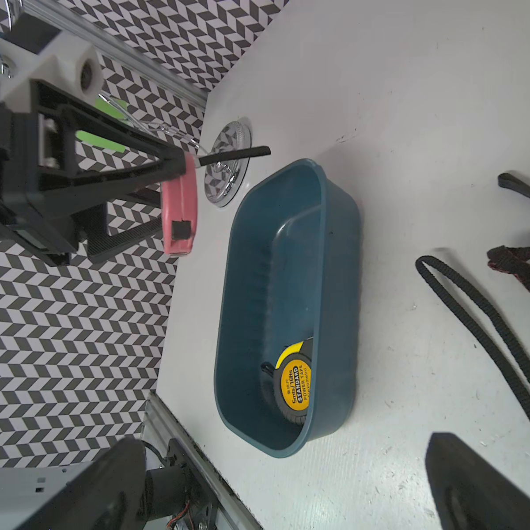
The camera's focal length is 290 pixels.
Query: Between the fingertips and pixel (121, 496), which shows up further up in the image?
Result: The fingertips are further up in the image.
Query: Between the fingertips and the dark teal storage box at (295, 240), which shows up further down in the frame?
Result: In the frame, the fingertips appear further down.
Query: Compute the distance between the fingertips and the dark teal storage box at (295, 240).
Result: Estimated at 26.7 centimetres.
